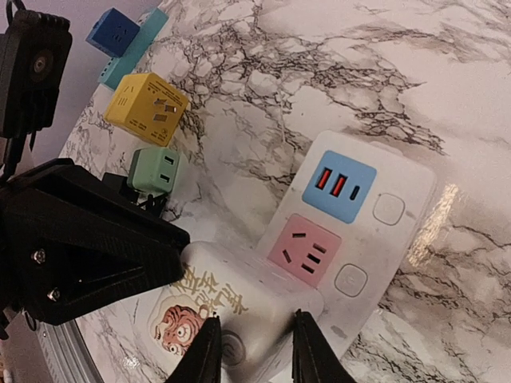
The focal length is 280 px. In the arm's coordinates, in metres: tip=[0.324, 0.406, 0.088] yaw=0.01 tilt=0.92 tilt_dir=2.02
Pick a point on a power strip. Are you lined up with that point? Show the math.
Power strip: pixel (343, 227)
Going straight down, the gripper lands at: (252, 329)
Offset right in the picture ≈ 0.026 m
Offset up in the picture ≈ 0.045 m
Picture right, in the arm's axes = (cos(yaw), sin(yaw)) = (cos(0.01), sin(0.01)) = (1.000, 0.010)
Picture up, in the arm's axes = (-sin(yaw), cos(yaw)) = (-0.010, 1.000)
Move = offset right × picture right + offset up × picture up = 0.026 × (1.000, 0.010) + 0.045 × (-0.010, 1.000) = (0.026, 0.045) m
Target = tip + move = (0.324, 0.406) + (0.026, 0.045) = (0.350, 0.451) m
Length of the move = √(0.026² + 0.045²) = 0.052 m
Lined up (within 0.02 m)? 0.052 ≥ 0.02, so no
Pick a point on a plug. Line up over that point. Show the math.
Plug: pixel (112, 33)
Going straight down, the gripper lands at: (252, 329)
Offset right in the picture ≈ -0.241 m
Offset up in the picture ≈ 0.353 m
Picture right, in the arm's axes = (cos(yaw), sin(yaw)) = (cos(0.01), sin(0.01)) = (1.000, 0.010)
Picture up, in the arm's axes = (-sin(yaw), cos(yaw)) = (-0.010, 1.000)
Move = offset right × picture right + offset up × picture up = -0.241 × (1.000, 0.010) + 0.353 × (-0.010, 1.000) = (-0.245, 0.351) m
Target = tip + move = (0.324, 0.406) + (-0.245, 0.351) = (0.079, 0.757) m
Length of the move = √((-0.245)² + 0.351²) = 0.428 m
Already lined up (within 0.02 m)? 0.428 ≥ 0.02, so no
